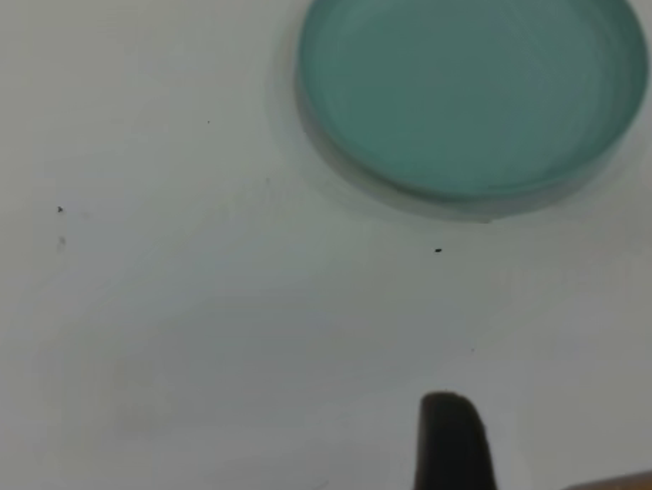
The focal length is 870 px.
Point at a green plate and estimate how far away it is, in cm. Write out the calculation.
Location: (471, 67)
Edge pixels: (299, 61), (648, 61)
Size in the image = 648 − 299 = 349 px
Real size ≈ 20.3 cm
Distance from the camera = focal length × real size / size in the image = 870 × 20.3 / 349 = 50.6 cm
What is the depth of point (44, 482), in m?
0.426
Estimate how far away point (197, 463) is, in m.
0.427
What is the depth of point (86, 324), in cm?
46.4
